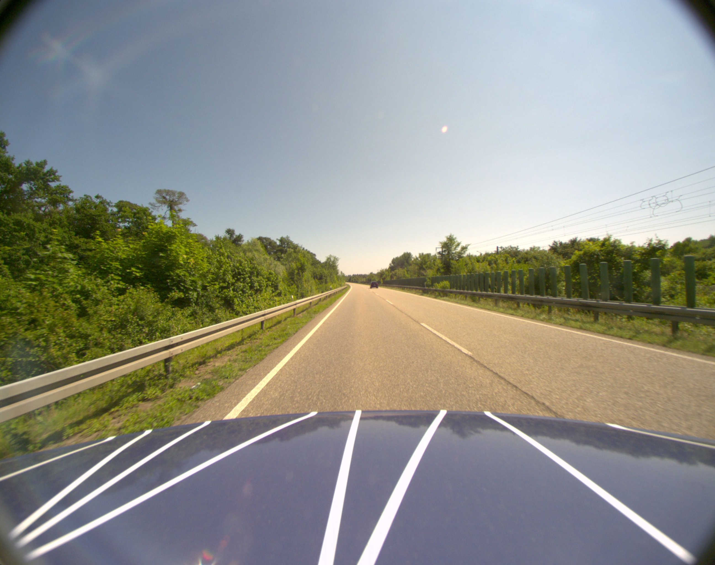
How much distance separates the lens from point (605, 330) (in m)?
7.42

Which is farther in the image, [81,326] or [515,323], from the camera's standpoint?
[515,323]

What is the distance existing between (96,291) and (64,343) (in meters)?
1.90

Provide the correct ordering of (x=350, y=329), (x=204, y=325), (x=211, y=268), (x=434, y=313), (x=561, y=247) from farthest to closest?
(x=561, y=247), (x=434, y=313), (x=211, y=268), (x=204, y=325), (x=350, y=329)

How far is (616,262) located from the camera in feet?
36.6

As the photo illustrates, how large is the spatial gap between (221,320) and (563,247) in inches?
2500

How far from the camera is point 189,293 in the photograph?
358 inches

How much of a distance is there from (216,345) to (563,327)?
10063 mm

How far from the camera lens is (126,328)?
582 centimetres

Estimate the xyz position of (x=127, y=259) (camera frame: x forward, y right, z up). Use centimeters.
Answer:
(803, -741, 81)

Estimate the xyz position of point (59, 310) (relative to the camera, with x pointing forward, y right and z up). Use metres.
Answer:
(6.04, -7.21, -0.60)

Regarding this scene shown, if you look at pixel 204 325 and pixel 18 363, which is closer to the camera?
pixel 18 363

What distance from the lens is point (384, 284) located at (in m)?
70.9

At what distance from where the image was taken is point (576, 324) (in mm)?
8469

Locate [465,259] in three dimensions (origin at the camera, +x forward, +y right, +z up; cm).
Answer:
(2742, 1162, 282)

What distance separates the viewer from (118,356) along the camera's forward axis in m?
5.66

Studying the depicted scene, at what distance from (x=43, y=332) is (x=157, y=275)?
11.3 feet

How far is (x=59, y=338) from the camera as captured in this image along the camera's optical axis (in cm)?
518

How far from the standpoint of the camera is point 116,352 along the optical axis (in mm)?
5492

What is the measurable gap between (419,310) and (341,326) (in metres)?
6.18

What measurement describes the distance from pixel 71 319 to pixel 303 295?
21.1m

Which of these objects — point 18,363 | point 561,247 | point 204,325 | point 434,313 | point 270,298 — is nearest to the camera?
point 18,363

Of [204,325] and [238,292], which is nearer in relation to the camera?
[204,325]
